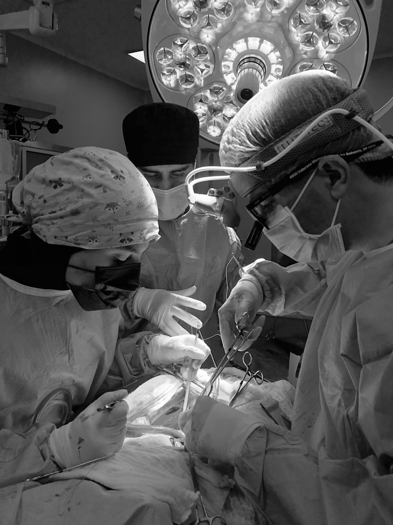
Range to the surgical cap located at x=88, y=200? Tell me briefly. Approximately 0.833 m.
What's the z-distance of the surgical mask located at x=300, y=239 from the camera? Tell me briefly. Maybe 0.821 m.
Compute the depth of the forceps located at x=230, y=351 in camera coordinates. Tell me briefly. It's about 1.037 m away.
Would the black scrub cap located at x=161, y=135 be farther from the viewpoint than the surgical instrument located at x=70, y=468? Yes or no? Yes
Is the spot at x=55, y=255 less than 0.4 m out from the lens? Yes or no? No
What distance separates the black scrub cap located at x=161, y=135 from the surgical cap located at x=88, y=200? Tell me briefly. Close to 0.474 m.
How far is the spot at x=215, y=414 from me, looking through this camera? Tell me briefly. About 0.768 m.
